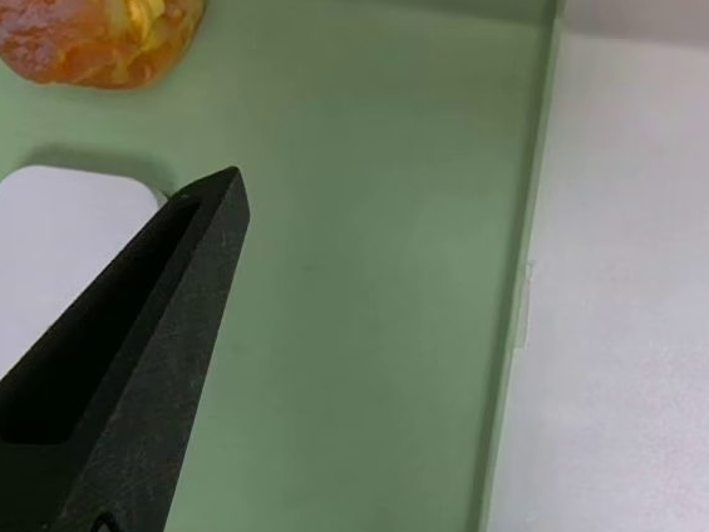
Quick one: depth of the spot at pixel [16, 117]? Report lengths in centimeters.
Its depth is about 32.8 centimeters.
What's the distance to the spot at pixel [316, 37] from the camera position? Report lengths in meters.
Its depth is about 0.303 meters.
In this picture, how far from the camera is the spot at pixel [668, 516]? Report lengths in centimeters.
About 28.5 centimeters.
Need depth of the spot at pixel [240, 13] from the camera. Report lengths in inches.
The depth is 12.1 inches.
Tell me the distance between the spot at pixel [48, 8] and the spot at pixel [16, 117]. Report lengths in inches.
It comes to 2.9 inches.
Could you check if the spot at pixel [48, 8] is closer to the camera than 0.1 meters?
no
